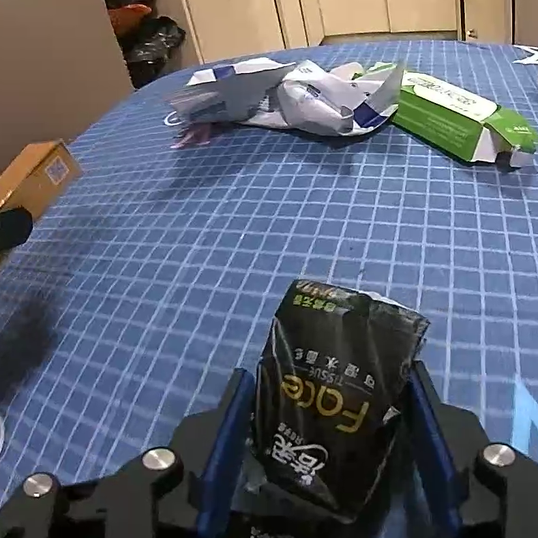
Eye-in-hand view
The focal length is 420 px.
1. In a horizontally flipped, selfie-style version of this photo, is the gold pack on the right or left?
right
2. If both were identical tools, which would look larger to this wrist camera, the gold pack or the crumpled black tissue packet at pixel (333, 408)?
the crumpled black tissue packet
3. If you push the gold pack toward the centre of the photo, on which side of it are you, left or right?
left
4. Using a depth slice that isolates whichever of the crumpled black tissue packet at pixel (333, 408) and the gold pack is nearer, would the slice contain the gold pack?
no
